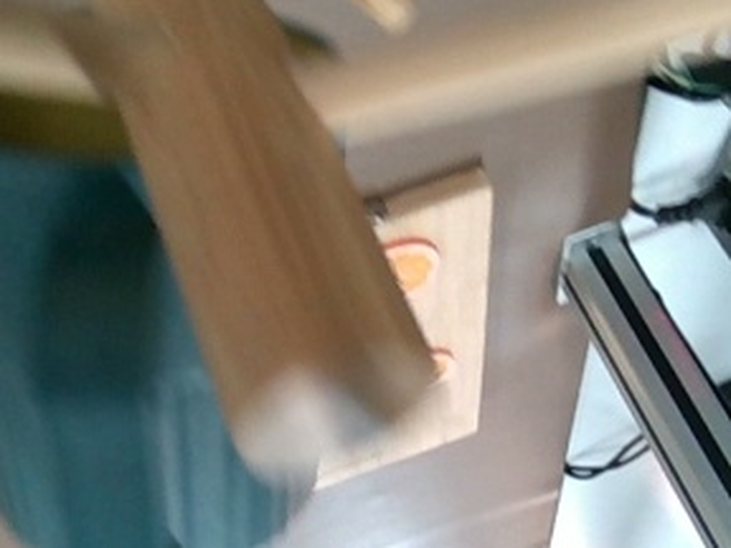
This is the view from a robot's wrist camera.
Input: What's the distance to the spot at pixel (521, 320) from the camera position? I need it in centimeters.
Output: 74.0 centimeters.
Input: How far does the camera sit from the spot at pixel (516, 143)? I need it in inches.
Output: 22.5 inches.
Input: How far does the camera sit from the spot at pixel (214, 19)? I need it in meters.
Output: 0.135 meters.
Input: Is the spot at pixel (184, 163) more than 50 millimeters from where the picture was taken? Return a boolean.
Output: True
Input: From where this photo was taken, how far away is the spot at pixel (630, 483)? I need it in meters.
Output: 1.168 meters.
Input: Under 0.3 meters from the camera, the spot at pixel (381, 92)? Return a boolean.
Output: True
